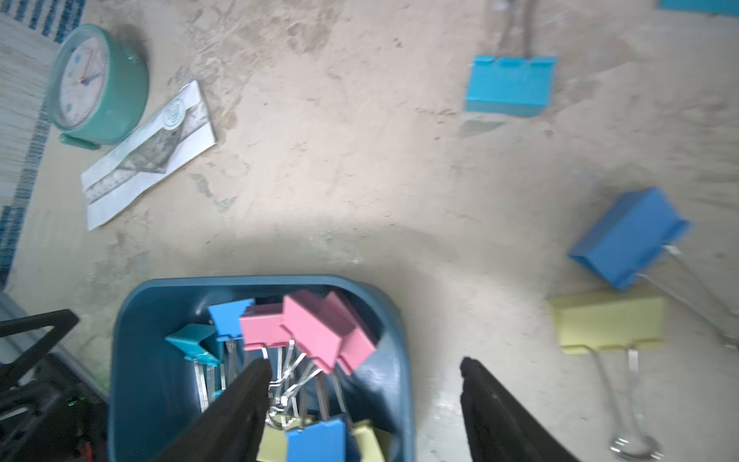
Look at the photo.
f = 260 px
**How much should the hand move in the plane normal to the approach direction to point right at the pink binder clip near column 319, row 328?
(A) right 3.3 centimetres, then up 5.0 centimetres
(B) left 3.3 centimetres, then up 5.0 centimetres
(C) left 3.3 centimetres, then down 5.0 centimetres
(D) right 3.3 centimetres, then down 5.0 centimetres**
(C) left 3.3 centimetres, then down 5.0 centimetres

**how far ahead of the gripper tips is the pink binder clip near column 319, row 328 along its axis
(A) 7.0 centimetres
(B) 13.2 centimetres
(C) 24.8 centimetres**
(A) 7.0 centimetres

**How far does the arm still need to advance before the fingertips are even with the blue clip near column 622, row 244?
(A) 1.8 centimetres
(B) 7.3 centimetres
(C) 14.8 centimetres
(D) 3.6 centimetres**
(B) 7.3 centimetres

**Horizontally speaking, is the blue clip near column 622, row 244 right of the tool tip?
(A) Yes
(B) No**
(A) Yes

